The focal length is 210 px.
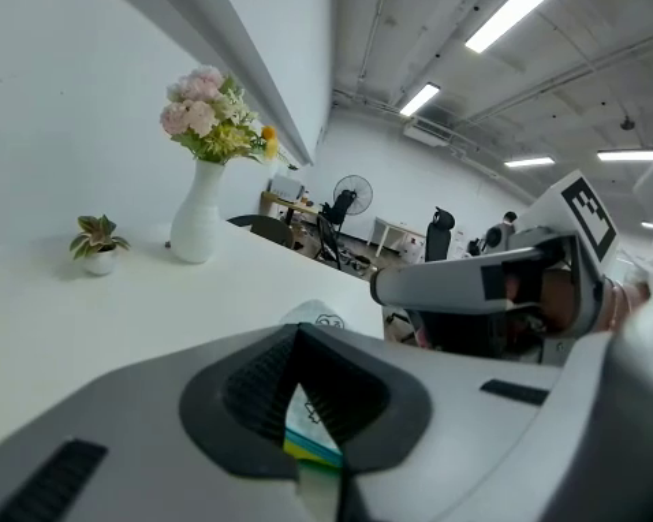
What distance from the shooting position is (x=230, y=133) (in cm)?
28.0

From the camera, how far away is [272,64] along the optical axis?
0.733 meters

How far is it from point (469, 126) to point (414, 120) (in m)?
1.201

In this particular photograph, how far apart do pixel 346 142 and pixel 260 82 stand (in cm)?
391.1

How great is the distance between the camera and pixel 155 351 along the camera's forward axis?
0.175m

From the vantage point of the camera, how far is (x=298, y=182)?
78.77 inches

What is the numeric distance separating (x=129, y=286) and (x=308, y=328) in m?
0.303

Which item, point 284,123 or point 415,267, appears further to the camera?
point 284,123

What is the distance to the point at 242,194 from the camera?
1448mm

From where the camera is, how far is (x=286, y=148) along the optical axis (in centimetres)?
216.4

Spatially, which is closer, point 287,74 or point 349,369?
point 349,369

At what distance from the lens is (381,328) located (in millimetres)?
408

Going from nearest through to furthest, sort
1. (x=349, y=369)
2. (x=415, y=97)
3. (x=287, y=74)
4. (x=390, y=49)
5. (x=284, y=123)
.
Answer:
(x=349, y=369) → (x=287, y=74) → (x=284, y=123) → (x=390, y=49) → (x=415, y=97)

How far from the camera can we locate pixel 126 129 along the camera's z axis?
1.104 ft

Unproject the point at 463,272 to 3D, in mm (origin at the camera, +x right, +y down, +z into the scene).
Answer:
(76, 8, 108)

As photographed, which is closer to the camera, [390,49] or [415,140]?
[390,49]

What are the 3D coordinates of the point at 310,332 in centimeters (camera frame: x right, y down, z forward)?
(-0.7, 3.6, 10.3)

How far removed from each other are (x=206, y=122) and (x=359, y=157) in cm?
481.0

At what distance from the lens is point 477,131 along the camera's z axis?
3.462 metres

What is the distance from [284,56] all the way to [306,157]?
2.618 m

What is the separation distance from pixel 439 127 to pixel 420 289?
4.927m

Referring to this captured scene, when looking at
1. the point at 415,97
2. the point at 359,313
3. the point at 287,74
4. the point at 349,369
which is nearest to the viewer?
the point at 349,369

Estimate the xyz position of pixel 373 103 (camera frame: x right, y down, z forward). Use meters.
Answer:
(1.084, -3.181, 3.513)
